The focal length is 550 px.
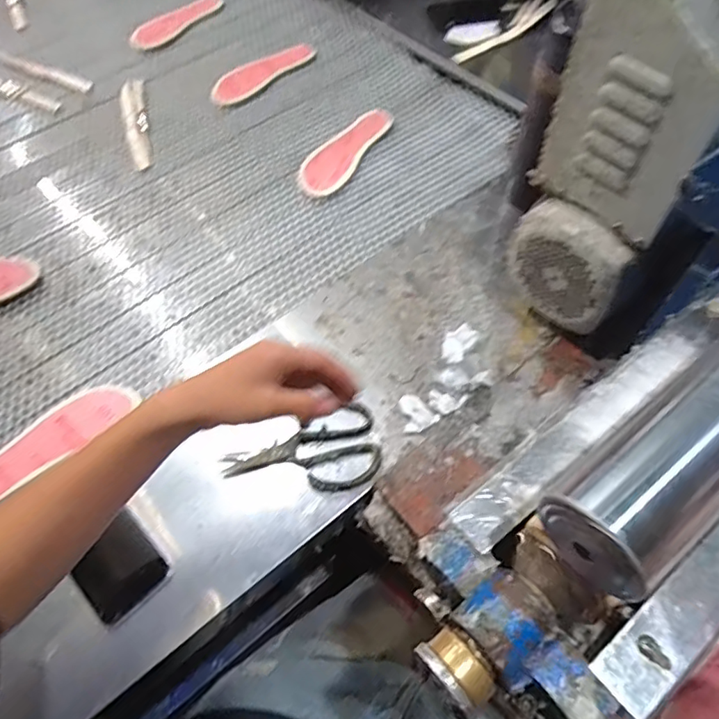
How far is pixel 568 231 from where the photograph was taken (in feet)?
1.822

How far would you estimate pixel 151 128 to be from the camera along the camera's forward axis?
37.98 inches

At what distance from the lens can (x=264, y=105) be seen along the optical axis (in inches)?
39.17

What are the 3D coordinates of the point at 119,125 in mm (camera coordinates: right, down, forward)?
(-422, -412, 962)

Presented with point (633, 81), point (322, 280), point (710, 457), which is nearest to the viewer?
point (710, 457)

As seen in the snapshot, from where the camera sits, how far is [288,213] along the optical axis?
0.856 metres

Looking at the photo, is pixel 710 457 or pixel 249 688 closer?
pixel 710 457

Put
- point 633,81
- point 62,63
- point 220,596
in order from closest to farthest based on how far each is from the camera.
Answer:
point 633,81 → point 220,596 → point 62,63

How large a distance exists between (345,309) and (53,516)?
41.4 cm

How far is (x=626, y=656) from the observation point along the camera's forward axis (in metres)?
0.261

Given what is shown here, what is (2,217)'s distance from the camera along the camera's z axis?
2.801 ft

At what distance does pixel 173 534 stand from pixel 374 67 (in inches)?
35.29

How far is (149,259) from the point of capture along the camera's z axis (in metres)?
0.829

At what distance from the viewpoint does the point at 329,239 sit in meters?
0.823

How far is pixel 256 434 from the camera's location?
0.619 metres

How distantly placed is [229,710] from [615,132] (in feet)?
2.189

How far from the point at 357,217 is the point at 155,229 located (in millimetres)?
317

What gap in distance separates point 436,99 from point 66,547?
898 mm

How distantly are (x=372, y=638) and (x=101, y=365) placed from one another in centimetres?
47.7

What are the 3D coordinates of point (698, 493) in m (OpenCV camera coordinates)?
(0.146, 0.058, 0.236)

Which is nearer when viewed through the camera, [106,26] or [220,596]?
[220,596]

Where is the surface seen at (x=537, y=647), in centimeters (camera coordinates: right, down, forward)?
(8.6, 13.8, 26.2)

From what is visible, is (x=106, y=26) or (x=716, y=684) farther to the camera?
(x=106, y=26)
